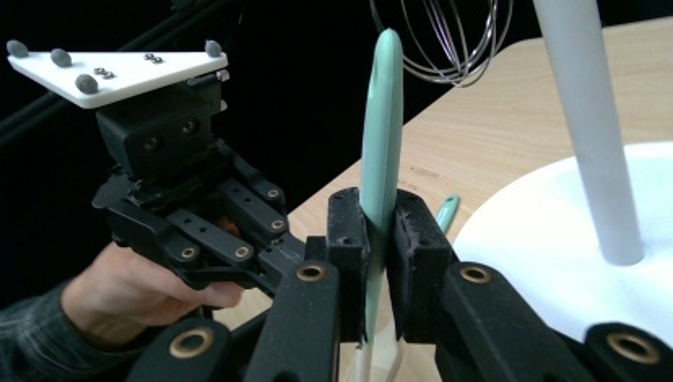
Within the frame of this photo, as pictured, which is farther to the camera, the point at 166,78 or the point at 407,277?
the point at 166,78

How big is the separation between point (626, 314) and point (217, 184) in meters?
0.221

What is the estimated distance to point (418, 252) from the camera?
73mm

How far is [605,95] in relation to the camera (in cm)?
14.9

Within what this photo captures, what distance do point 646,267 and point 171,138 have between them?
0.848 feet

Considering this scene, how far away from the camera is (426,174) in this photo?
39.1 centimetres

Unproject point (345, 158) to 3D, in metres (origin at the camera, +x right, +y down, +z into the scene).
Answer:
(0.029, -0.105, 1.149)

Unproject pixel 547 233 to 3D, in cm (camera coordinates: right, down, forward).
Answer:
(14.2, 2.9, 23.7)

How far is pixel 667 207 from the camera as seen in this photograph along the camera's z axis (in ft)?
0.681

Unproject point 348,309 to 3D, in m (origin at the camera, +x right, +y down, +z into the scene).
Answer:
(0.003, 0.025, 0.075)

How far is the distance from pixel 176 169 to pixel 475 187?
0.843ft

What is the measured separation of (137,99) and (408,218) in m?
0.154

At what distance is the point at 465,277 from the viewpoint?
68 millimetres

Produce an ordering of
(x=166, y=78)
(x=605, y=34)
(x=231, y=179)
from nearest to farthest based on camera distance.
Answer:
(x=166, y=78) → (x=231, y=179) → (x=605, y=34)

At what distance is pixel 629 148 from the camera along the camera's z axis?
255 millimetres

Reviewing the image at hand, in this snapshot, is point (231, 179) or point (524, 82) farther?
point (524, 82)

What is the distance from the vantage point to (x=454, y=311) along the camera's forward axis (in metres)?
0.064

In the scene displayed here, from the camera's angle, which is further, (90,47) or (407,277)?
(90,47)

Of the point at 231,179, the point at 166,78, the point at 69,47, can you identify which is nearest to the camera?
the point at 166,78

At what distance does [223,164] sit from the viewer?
19.6 centimetres

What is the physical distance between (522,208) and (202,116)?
0.232m

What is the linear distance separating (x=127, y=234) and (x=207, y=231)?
4.0cm

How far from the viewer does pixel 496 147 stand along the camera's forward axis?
1.191 ft
